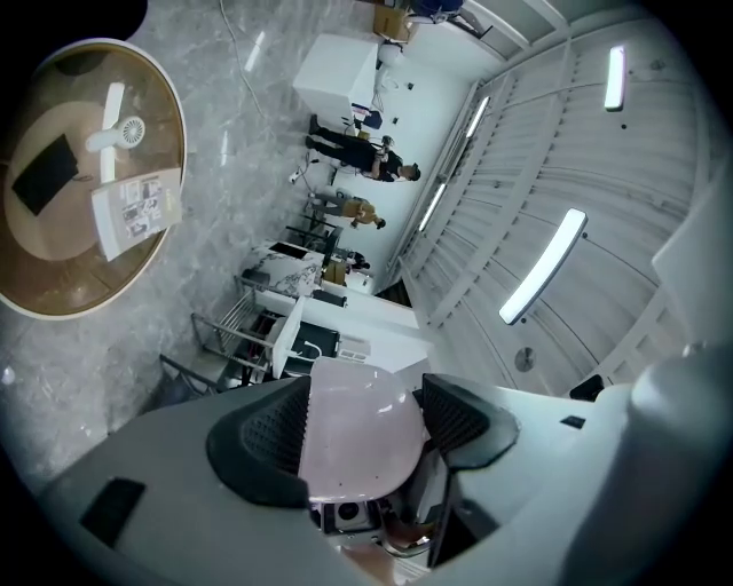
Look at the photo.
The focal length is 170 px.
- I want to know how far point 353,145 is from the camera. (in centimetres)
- The z-distance from the camera to point 353,145 is 197.3 cm.
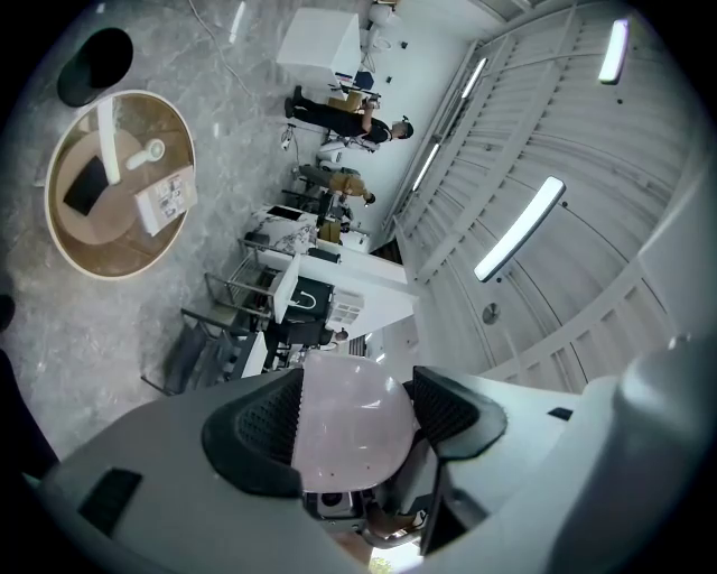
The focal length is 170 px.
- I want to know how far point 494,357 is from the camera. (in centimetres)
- The z-distance from the camera to point 494,357 is 139.6 cm.
